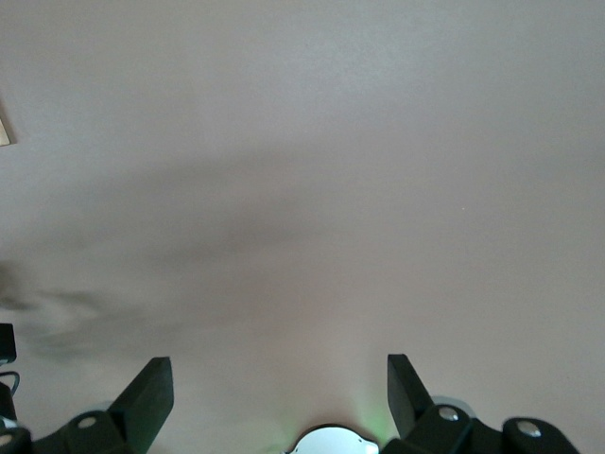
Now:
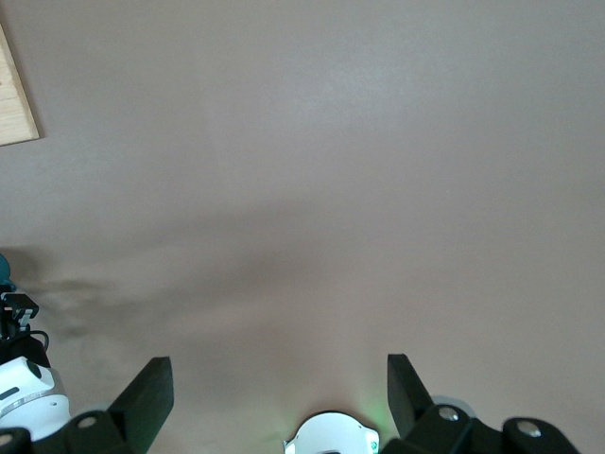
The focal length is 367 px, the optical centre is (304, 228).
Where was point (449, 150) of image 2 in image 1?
[465, 164]
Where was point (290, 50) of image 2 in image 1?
[295, 50]
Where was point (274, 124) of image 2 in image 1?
[276, 132]
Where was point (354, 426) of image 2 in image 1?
[355, 439]
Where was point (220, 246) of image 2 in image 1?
[216, 262]
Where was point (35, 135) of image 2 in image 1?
[4, 141]
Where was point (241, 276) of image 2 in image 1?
[239, 293]
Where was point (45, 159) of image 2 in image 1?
[18, 167]
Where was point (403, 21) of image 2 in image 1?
[423, 19]
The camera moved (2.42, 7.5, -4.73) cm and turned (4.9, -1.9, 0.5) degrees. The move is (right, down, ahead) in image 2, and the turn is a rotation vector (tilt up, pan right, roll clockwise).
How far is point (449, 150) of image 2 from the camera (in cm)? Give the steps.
Same point in image 1: (465, 164)
Lens distortion: small
Without the rotation = (465, 164) rotated by (-4.9, 1.9, -0.5) degrees = (477, 194)
Shift in y = 194 - 150 = 44 px
Pixels from centre = 194 - 228 = -34 px
Depth = (focal length · move down - pixels from centre · move ahead) / shift = (367 · 7.5 - (-34) · (-4.73)) / 44 = (2752.5 - 160.82) / 44 = 2591.68 / 44 = 58.9 cm
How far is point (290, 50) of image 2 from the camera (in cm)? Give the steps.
Same point in image 1: (295, 50)
Lens distortion: small
Without the rotation = (295, 50) rotated by (-4.9, 1.9, -0.5) degrees = (306, 87)
Shift in y = 87 - 50 = 37 px
Pixels from centre = 87 - 228 = -141 px
Depth = (focal length · move down - pixels from centre · move ahead) / shift = (367 · 7.5 - (-141) · (-4.73)) / 37 = (2752.5 - 666.93) / 37 = 2085.57 / 37 = 56.4 cm
